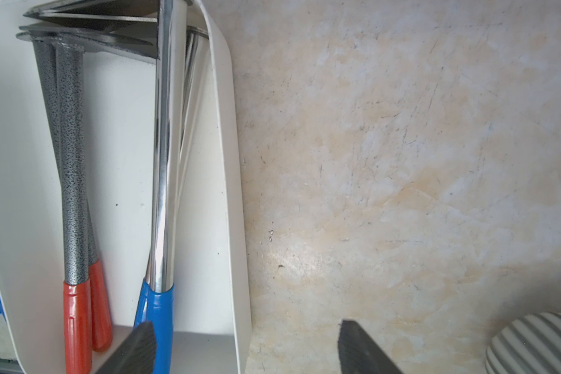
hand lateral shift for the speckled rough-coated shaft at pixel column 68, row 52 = left 0.168 metres
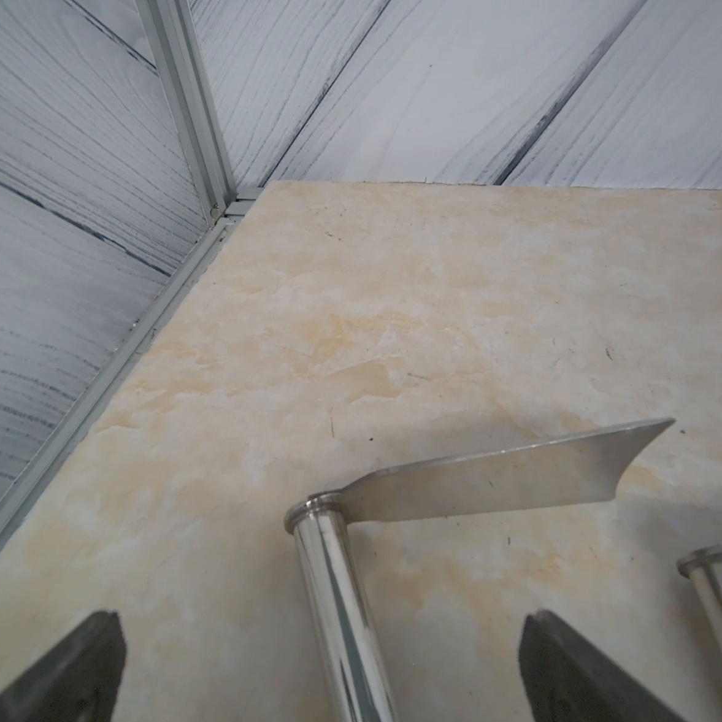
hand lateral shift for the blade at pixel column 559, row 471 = right 0.093 metres
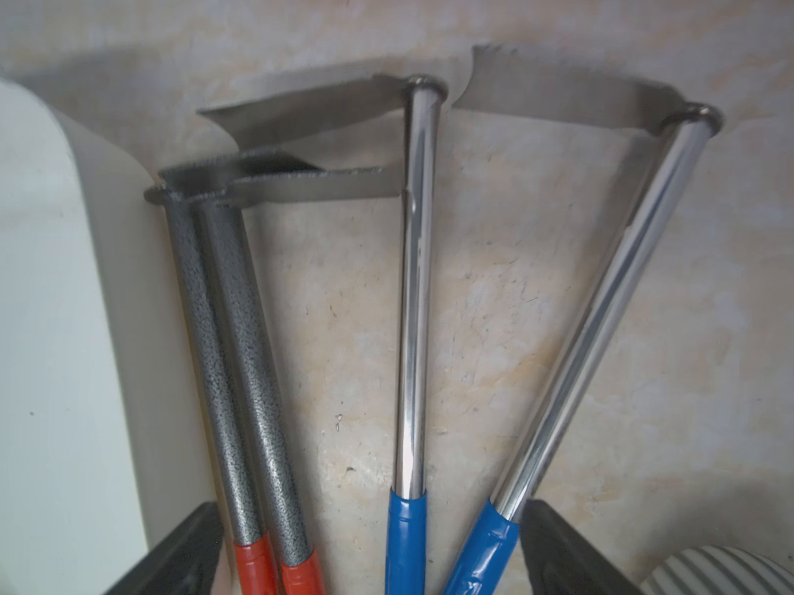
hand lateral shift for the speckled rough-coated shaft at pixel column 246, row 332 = left 0.085 metres
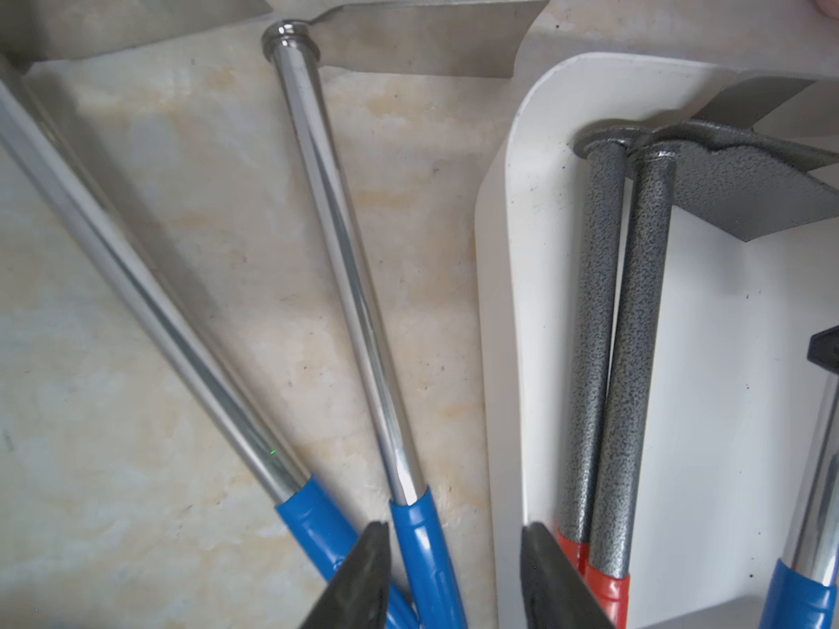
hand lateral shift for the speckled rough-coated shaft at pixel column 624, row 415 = right 0.104 metres
